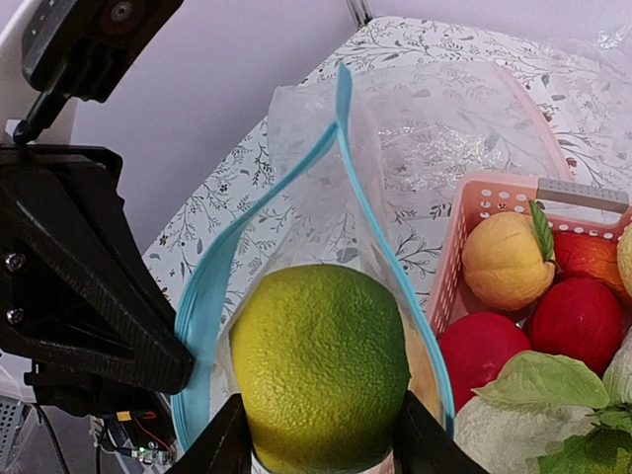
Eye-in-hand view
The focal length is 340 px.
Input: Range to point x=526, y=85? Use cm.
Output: About 36 cm.
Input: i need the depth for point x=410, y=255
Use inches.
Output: About 13 in.
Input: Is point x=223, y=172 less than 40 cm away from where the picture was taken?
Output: No.
